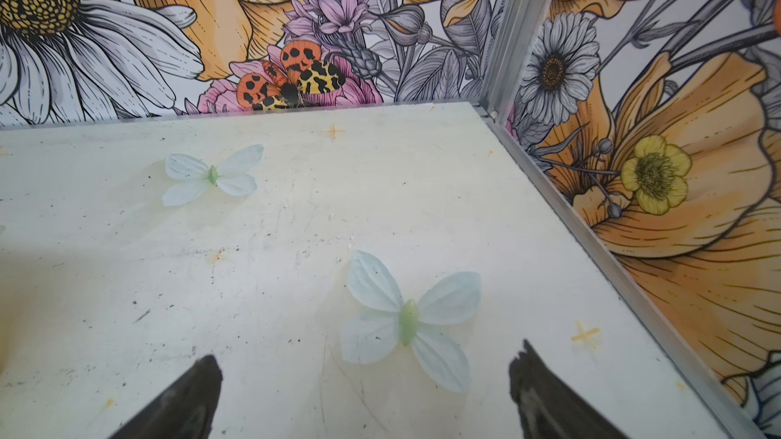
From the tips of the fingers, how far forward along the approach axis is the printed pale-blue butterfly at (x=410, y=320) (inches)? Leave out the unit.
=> 3.5
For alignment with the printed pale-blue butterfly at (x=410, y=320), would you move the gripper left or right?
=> right
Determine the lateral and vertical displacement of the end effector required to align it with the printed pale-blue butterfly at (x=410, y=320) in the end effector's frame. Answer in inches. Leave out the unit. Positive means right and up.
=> 1.3, -3.1
